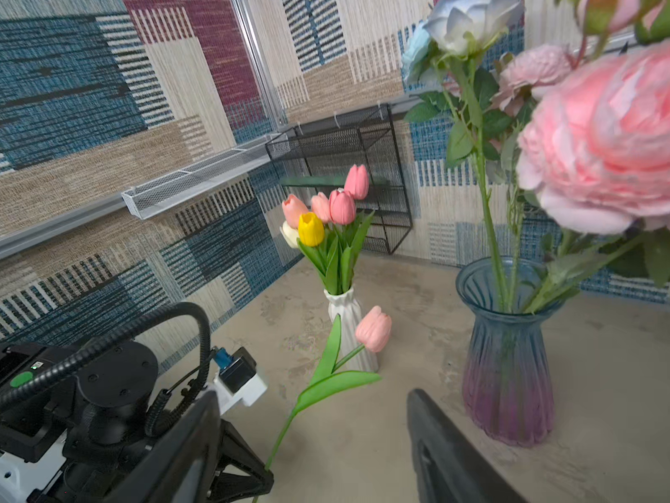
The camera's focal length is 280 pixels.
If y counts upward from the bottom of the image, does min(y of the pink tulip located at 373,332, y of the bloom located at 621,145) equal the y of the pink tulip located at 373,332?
yes

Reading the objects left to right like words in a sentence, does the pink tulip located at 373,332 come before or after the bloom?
before

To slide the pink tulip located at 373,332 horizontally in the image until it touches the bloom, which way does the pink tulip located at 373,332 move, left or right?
right

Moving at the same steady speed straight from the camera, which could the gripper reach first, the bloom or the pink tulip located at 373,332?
the bloom

